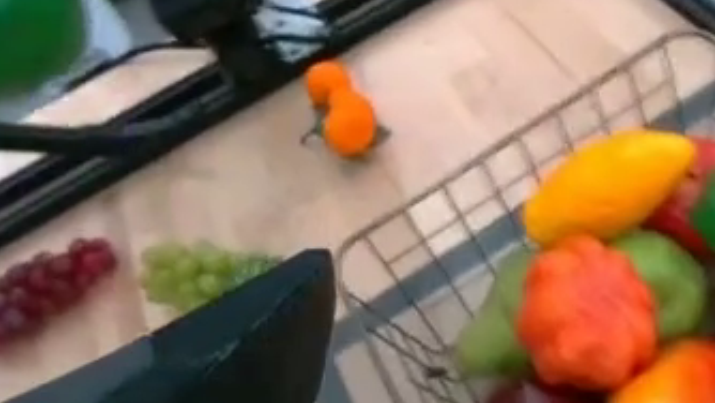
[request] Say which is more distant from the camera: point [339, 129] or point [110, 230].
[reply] point [110, 230]
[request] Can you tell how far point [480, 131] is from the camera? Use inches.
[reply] 23.4 inches
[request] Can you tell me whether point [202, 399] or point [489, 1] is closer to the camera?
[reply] point [202, 399]
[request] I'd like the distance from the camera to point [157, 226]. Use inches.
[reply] 26.9 inches
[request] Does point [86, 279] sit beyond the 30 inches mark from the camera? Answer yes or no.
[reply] no
